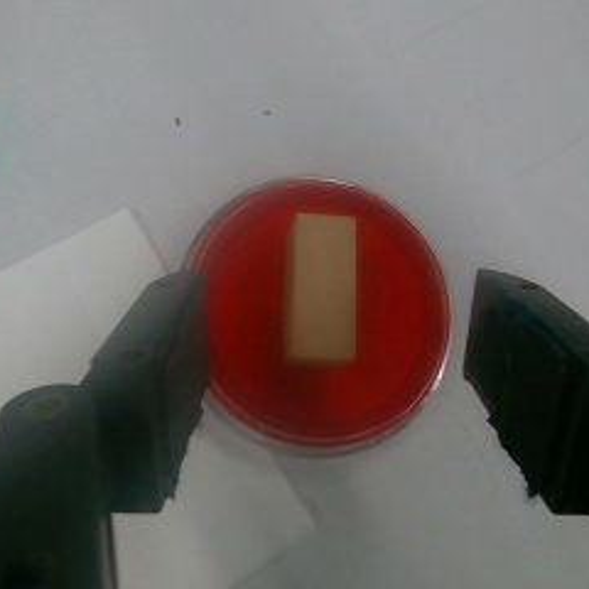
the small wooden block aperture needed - 1.7cm.
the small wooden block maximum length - 3.6cm.
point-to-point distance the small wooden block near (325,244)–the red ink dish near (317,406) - 4.5cm.
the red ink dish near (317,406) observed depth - 14.4cm.
